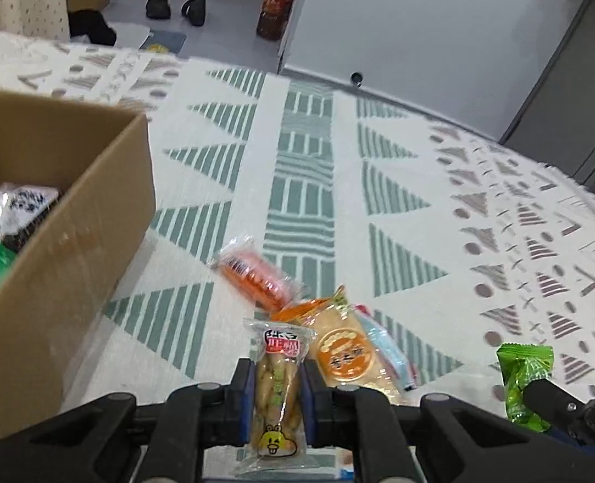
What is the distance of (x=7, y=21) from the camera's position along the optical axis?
1.722ft

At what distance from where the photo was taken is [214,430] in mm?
91

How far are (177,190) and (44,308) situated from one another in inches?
7.45

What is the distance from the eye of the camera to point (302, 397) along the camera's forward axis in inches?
4.69

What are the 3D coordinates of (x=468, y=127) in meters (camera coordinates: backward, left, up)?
(-1.470, -0.674, 0.458)

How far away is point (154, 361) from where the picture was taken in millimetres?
213

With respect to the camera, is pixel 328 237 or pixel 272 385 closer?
pixel 272 385

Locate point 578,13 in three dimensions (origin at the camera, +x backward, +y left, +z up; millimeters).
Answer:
(-1029, -1004, 833)

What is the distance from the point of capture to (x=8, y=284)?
4.37 inches

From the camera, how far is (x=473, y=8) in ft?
3.677

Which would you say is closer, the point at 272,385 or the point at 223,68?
the point at 272,385

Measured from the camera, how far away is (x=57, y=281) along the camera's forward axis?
0.144 meters

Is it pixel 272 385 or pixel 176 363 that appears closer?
pixel 272 385

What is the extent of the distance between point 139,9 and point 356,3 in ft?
3.634

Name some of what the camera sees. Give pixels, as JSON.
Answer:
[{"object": "clear biscuit-stick packet", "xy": [277, 388]}]

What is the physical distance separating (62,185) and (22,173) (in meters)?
0.038

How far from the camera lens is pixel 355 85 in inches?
54.59

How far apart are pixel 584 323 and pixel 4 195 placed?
0.505m
